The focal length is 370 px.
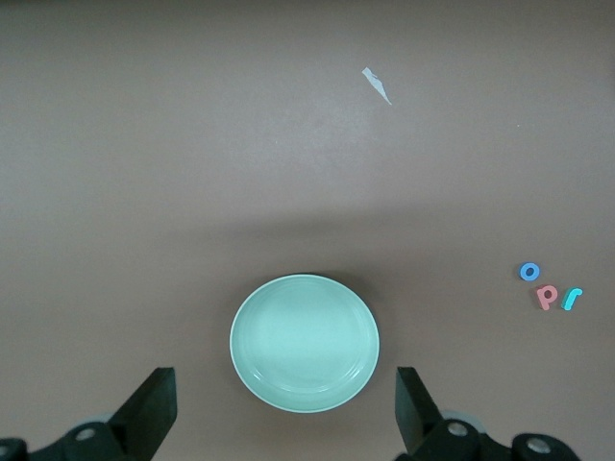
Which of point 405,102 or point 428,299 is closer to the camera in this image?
point 405,102

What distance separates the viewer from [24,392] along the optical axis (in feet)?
1.77

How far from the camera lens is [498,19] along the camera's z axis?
43.9cm

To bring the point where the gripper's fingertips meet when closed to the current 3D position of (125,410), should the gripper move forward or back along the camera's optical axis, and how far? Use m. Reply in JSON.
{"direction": "back", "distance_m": 0.048}

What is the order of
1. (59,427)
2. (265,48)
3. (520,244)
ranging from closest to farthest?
(265,48) < (520,244) < (59,427)

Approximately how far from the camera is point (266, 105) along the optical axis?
46.3cm

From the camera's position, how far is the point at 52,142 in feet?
1.56

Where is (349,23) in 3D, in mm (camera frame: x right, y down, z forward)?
(47, -254, 444)

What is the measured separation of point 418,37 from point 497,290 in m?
0.34

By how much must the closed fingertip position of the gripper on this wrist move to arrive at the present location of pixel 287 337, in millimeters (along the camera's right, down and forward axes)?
(-21, 79, 346)

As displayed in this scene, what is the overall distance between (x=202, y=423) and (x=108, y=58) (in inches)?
20.11

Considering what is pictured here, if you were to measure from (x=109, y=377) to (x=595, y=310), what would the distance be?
684 mm

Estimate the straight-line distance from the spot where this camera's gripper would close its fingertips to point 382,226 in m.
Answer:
0.35

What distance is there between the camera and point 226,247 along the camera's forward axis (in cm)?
49.6

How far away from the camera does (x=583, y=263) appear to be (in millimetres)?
487

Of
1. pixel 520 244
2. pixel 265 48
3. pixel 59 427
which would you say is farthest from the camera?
pixel 59 427

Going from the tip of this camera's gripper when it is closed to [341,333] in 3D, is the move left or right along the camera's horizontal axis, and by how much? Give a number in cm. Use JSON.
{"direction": "right", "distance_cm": 5.3}

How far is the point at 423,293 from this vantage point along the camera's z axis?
0.50 m

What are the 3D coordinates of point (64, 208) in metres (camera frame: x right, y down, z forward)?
(-0.327, -0.034, 0.492)

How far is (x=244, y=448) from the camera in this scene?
548 millimetres

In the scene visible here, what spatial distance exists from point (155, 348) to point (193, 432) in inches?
5.58

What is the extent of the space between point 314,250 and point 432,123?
8.61 inches

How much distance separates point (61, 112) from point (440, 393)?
2.075 feet

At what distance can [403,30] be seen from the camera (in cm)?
44.4

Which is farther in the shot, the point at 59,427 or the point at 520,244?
the point at 59,427

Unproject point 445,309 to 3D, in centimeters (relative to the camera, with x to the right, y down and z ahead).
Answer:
(18.3, 10.2, 50.3)

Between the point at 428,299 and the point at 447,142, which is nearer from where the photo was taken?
the point at 447,142
